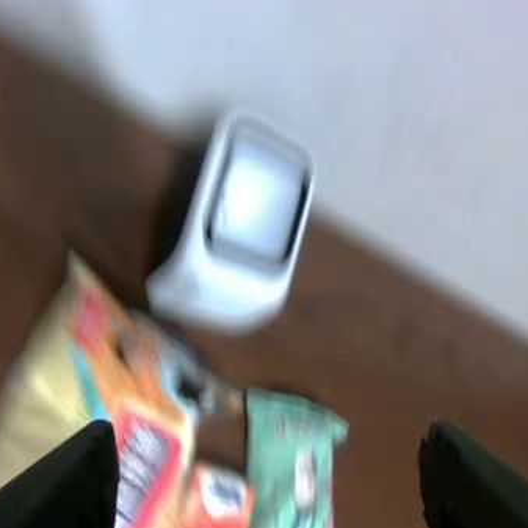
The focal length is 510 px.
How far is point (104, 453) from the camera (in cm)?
9.0
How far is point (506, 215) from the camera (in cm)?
47.1
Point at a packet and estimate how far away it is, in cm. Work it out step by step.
Location: (298, 431)
Endpoints: (248, 470), (331, 470)
Size in the image = 331 − 248 = 83 px
True size ≈ 6.0 cm
Distance from the camera = focal length × true size ÷ size in the image = 510 × 6.0 ÷ 83 = 36.9 cm
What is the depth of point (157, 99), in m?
0.392
